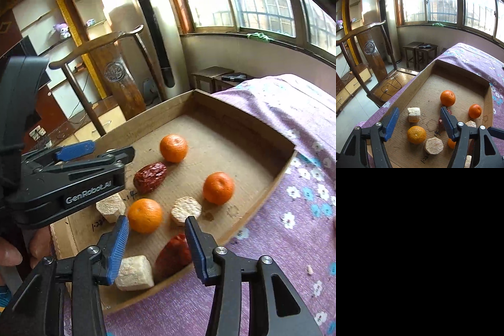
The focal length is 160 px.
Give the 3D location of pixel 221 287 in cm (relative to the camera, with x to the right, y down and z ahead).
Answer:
(2.4, 4.9, 5.0)

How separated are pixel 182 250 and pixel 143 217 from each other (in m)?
0.048

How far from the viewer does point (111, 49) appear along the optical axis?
53.1 cm

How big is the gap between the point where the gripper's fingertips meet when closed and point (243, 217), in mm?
91

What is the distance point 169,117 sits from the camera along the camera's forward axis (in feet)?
0.896

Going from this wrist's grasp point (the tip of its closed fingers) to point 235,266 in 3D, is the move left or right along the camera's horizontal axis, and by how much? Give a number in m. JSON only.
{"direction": "right", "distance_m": 0.042}

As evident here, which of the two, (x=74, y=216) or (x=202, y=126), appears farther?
(x=202, y=126)

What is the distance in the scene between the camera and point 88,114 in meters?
0.596

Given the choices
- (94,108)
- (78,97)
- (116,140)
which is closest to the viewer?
(116,140)

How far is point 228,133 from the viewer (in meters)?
0.233

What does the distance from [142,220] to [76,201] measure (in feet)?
0.241

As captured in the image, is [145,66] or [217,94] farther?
[145,66]

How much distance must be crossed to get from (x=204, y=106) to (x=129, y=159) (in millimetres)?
178

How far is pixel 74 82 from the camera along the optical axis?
490 mm

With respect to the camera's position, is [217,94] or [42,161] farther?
[217,94]

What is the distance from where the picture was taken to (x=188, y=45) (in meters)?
1.444

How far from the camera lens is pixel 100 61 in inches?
20.90

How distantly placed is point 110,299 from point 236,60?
66.64 inches

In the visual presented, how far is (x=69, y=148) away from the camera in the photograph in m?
0.163

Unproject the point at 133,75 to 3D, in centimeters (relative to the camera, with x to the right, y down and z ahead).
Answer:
(-38.7, -113.0, 166.0)

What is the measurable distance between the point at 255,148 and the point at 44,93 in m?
2.005

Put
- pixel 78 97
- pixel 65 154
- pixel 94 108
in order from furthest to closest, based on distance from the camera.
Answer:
pixel 94 108
pixel 78 97
pixel 65 154

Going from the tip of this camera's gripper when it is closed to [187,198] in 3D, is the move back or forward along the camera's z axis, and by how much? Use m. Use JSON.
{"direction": "forward", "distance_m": 0.035}

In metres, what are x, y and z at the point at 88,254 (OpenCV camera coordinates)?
(-0.041, 0.045, 0.066)

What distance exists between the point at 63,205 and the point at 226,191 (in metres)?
0.141

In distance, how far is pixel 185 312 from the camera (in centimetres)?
10.3

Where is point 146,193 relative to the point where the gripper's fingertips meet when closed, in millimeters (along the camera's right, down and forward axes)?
(-17, -13, 63)
